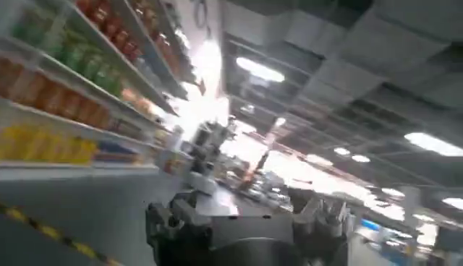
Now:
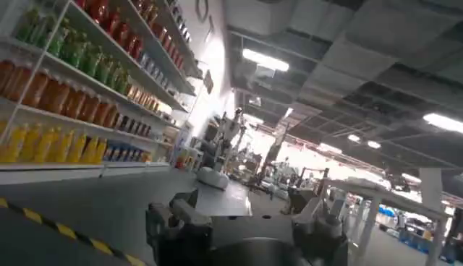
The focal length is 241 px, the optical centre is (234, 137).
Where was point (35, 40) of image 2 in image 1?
[33, 39]
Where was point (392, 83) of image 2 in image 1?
[380, 101]
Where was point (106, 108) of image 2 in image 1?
[98, 109]
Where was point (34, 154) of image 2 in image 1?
[24, 152]
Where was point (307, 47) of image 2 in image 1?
[301, 60]
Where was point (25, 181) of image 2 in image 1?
[10, 178]
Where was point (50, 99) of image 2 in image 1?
[43, 98]
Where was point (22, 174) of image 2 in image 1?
[7, 171]
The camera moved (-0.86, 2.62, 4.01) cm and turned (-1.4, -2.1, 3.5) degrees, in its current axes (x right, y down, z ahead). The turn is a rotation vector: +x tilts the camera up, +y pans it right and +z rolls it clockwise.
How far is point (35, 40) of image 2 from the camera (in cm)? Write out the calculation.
Match in image 1: (33, 39)
Lens distortion: small
Without the rotation = (33, 39) rotated by (1.4, 2.1, -3.5) degrees = (40, 47)
Shift in y = 47 - 40 = 7 px, too small to triangulate
Estimated depth ≈ 124.0 cm
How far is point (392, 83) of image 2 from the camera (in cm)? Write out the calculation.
Match in image 1: (380, 101)
Lens distortion: small
Without the rotation = (380, 101) rotated by (1.4, 2.1, -3.5) degrees = (390, 85)
Shift in x = 390 - 392 = -2 px, too small to triangulate
Estimated depth ≈ 421.0 cm
